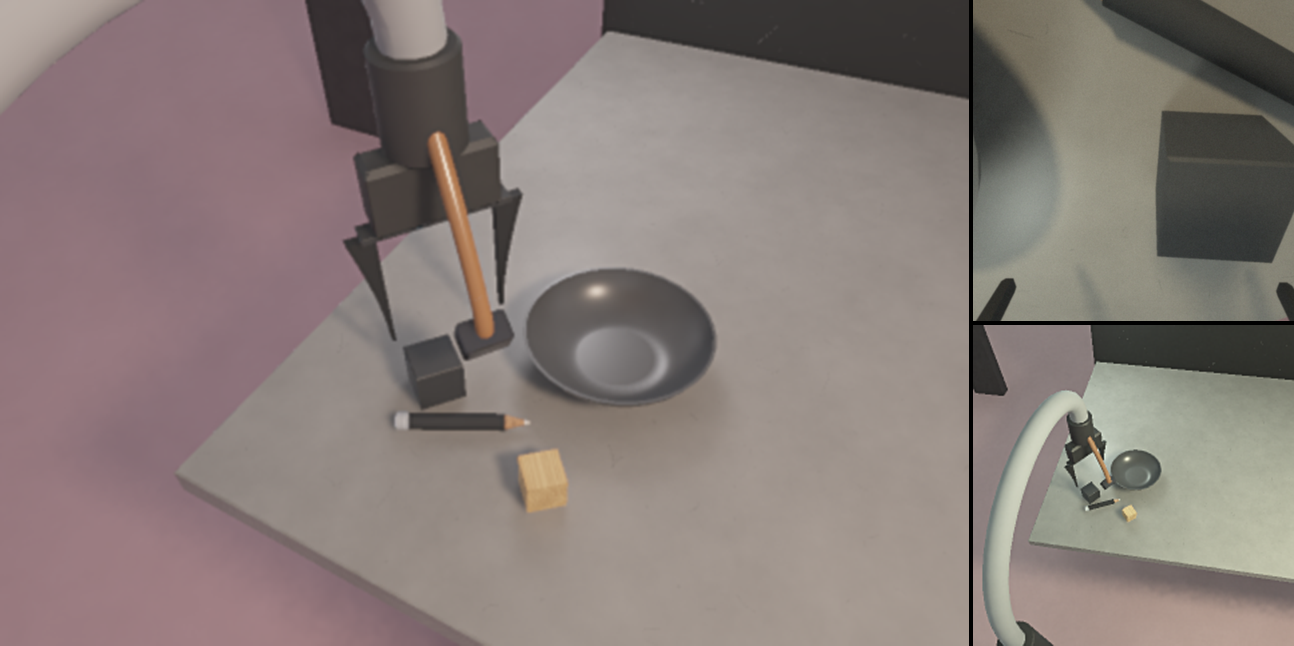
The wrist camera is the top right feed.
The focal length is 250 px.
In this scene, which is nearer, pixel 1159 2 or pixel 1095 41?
pixel 1159 2

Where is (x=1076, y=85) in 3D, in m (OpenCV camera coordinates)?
(-0.024, -0.032, 0.109)

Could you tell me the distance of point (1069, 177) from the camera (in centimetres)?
13.3

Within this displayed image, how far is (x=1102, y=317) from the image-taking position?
0.646ft

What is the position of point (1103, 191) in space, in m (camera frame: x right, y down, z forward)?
(-0.016, 0.016, 0.137)

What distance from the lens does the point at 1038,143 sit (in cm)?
12.4

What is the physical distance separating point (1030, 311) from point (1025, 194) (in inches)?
4.50

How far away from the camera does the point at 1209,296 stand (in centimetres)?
17.7

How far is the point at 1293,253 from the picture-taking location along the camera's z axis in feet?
0.497

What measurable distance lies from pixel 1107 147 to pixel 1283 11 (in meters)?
0.088

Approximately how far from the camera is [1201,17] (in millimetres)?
80

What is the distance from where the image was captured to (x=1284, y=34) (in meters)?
0.094

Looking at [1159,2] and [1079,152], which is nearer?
[1159,2]

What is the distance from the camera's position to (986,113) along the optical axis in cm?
11.8

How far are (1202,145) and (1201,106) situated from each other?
0.112 feet

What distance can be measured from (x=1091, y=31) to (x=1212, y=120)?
59mm

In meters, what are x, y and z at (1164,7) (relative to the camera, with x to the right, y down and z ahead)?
(0.010, -0.048, 0.079)

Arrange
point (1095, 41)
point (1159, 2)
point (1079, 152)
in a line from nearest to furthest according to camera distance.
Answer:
point (1159, 2)
point (1095, 41)
point (1079, 152)

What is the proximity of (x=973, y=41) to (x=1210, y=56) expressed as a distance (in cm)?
9.3

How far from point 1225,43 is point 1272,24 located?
26 millimetres

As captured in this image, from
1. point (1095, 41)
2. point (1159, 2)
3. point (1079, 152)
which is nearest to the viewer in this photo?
point (1159, 2)

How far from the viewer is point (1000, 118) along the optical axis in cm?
11.9
